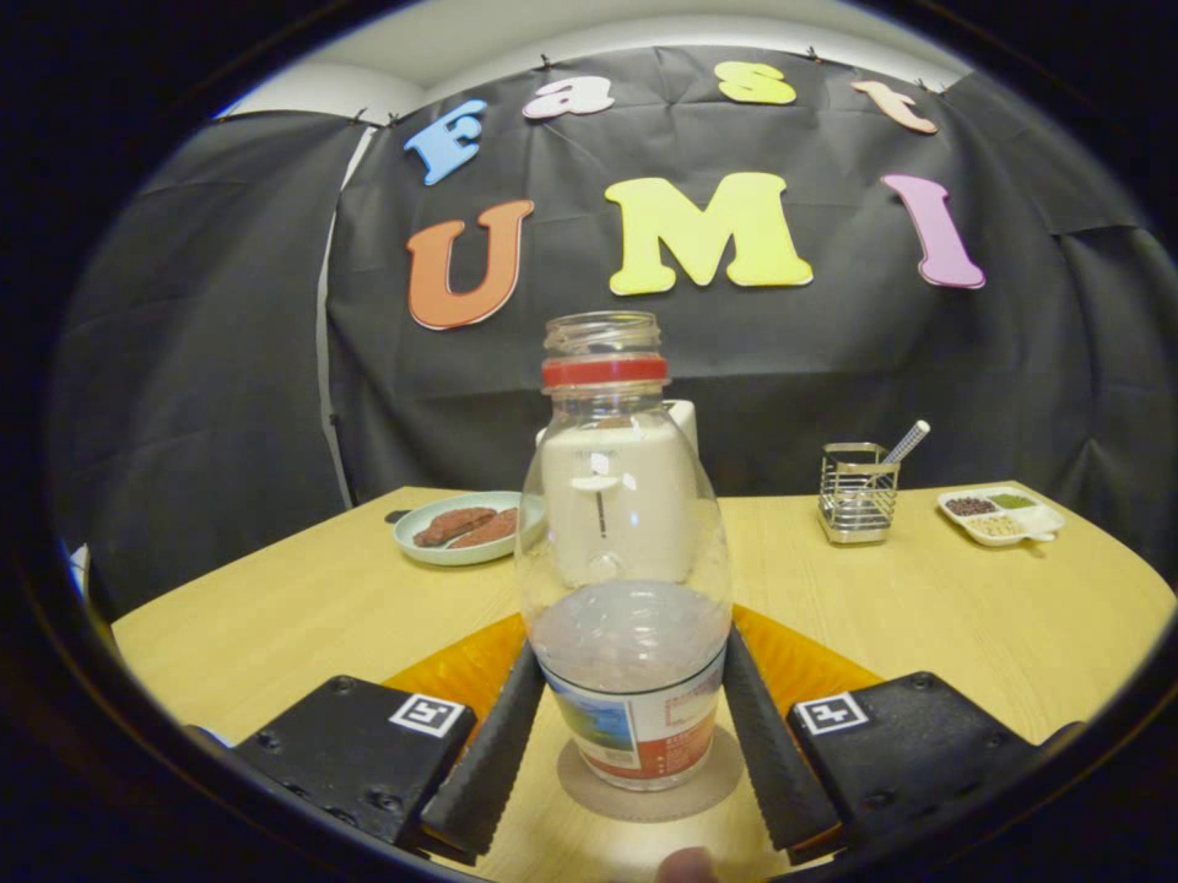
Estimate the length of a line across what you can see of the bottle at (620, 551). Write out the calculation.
Real size ≈ 5.7 cm
Edge pixels: (515, 562), (724, 541)
Apparent size = √((724 − 515)² + (562 − 541)²) = 210 px
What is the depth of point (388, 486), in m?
0.814
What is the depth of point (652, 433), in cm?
9.8
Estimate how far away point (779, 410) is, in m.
0.587
